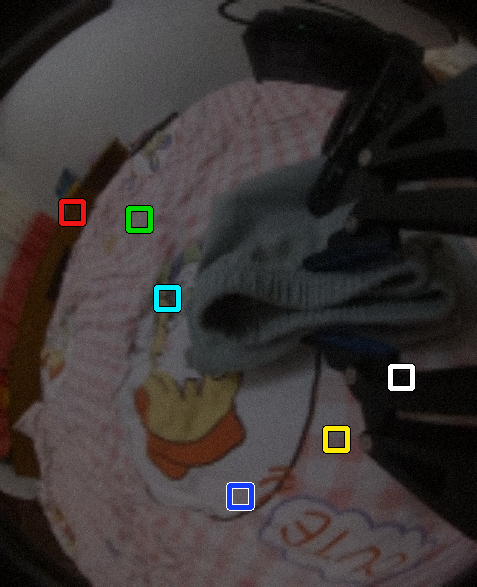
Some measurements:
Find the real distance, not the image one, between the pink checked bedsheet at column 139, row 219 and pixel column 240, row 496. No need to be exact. ~52 cm.
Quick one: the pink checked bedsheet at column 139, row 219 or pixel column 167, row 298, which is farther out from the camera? The pink checked bedsheet at column 139, row 219.
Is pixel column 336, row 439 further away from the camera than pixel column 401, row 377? Yes.
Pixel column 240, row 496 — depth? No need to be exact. ~13 cm.
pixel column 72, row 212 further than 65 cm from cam Yes.
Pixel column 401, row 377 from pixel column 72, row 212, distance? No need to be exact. ~254 cm.
